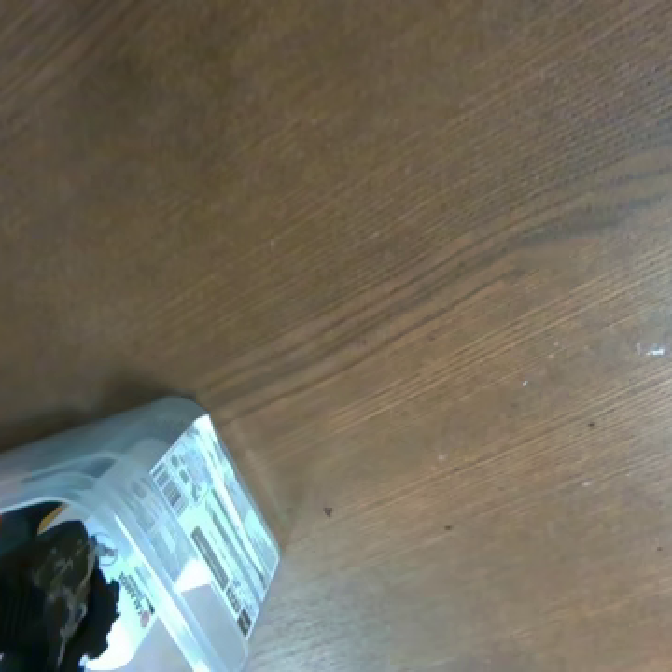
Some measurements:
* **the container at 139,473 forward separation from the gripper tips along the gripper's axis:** 5.0 in
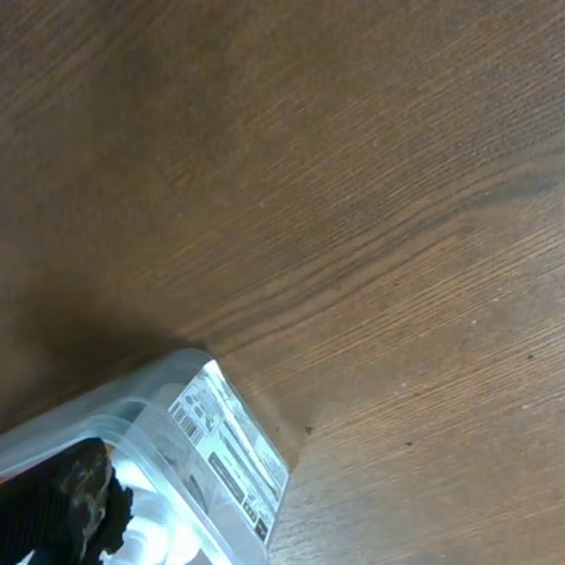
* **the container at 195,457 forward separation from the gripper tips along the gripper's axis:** 4.6 in
